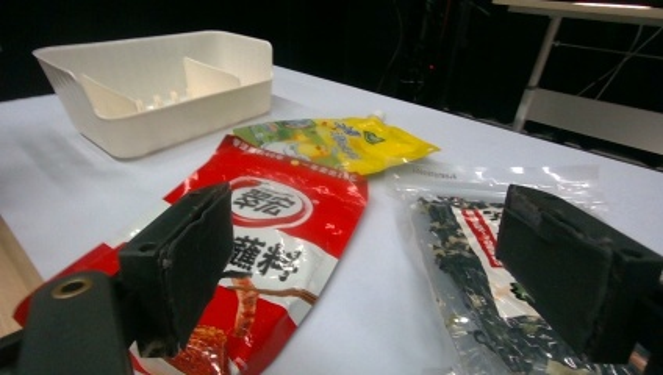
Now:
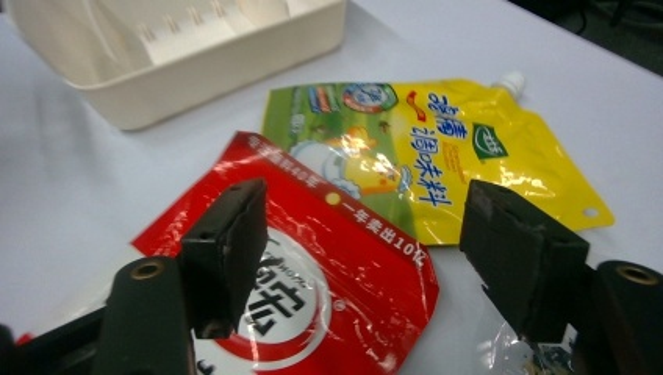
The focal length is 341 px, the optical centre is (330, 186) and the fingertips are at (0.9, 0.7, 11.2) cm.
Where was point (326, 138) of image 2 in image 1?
[280, 139]
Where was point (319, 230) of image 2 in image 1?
[291, 175]
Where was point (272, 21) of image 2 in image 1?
[230, 88]
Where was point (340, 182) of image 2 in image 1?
[296, 155]
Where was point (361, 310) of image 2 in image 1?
[328, 203]
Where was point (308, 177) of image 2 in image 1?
[276, 155]
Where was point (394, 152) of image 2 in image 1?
[324, 141]
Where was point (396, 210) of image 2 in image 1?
[333, 162]
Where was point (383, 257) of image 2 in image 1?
[333, 182]
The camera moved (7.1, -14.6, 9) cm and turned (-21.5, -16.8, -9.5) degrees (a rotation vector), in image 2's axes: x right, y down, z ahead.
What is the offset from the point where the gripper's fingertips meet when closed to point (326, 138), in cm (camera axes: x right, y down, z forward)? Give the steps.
In image 1: (280, 139)
Lens distortion: small
Corrected for the turn = (280, 139) rotated by (21.5, 16.8, 9.5) degrees = (403, -7)
Parallax in y = -7 - 138 = -145 px
Pixels from centre = -7 - 186 = -193 px
Depth = (focal length * move down - pixels from centre * move ahead) / parallax = (341 * (-14.6) - (-193) * 9) / (-145) = (-4978.6 - (-1737)) / (-145) = -3241.6 / (-145) = 22.4 cm
Right of the camera = (x - centre x) * depth / focal length = (326 - 330) * 22.4 / 341 = -0.3 cm
Down from the camera = (y - centre y) * depth / focal length = (138 - 186) * 22.4 / 341 = -3.2 cm
From the fingertips = (right, down, depth) - fingertips = (-0.3, -3.2, 22.4) - (0.9, 0.7, 11.2) = (-1.2, -3.9, 11.2) cm
Would the fingertips close on that exact spot? no
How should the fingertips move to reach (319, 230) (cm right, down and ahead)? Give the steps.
In image 1: (291, 175)
Lens distortion: small
Corrected for the turn = (291, 175) rotated by (21.5, 16.8, 9.5) degrees = (408, 39)
Parallax in y = 39 - 230 = -191 px
Pixels from centre = 39 - 186 = -147 px
Depth = (focal length * move down - pixels from centre * move ahead) / parallax = (341 * (-14.6) - (-147) * 9) / (-191) = (-4978.6 - (-1323)) / (-191) = -3655.6 / (-191) = 19.1 cm
Right of the camera = (x - centre x) * depth / focal length = (319 - 330) * 19.1 / 341 = -0.6 cm
Down from the camera = (y - centre y) * depth / focal length = (230 - 186) * 19.1 / 341 = 2.5 cm
From the fingertips = (right, down, depth) - fingertips = (-0.6, 2.5, 19.1) - (0.9, 0.7, 11.2) = (-1.5, 1.8, 7.9) cm
Would the fingertips close on that exact spot? no
